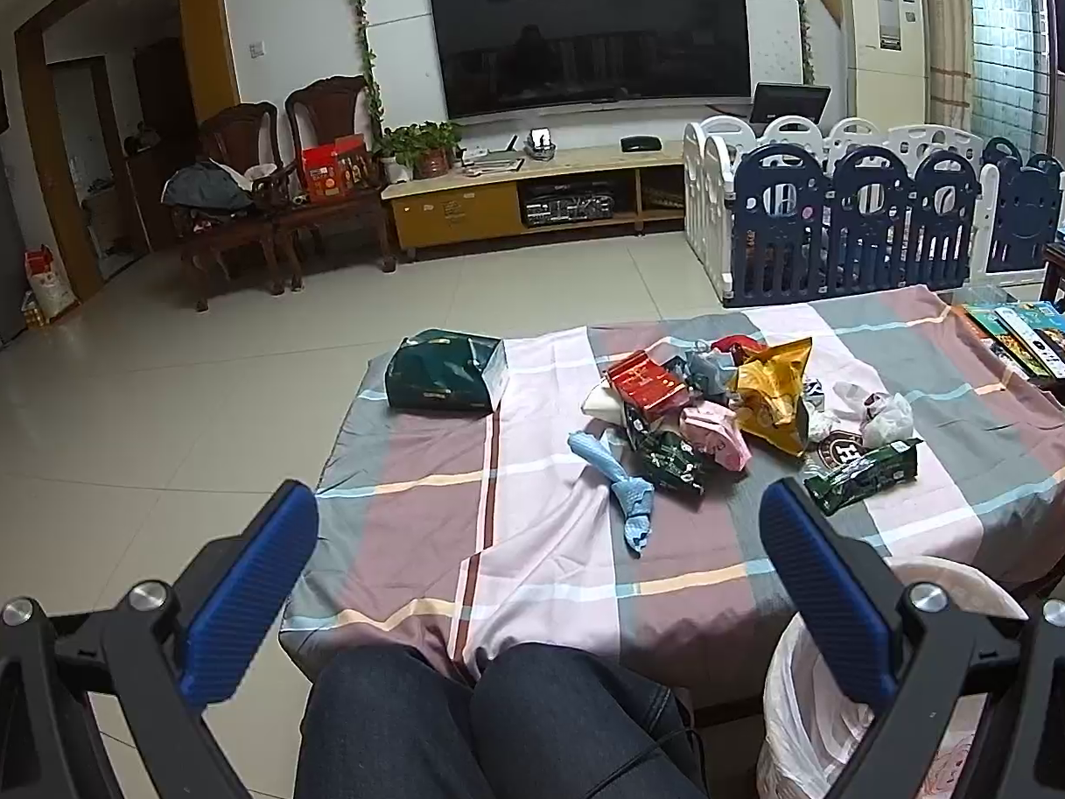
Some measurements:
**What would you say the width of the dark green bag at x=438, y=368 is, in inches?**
4.2 inches

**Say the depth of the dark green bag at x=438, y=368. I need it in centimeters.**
71.6 centimeters

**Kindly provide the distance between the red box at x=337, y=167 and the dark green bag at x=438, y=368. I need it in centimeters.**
207.0 centimeters

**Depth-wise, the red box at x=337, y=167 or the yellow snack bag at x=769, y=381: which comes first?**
the yellow snack bag

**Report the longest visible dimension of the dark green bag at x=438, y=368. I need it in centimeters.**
16.7 centimeters

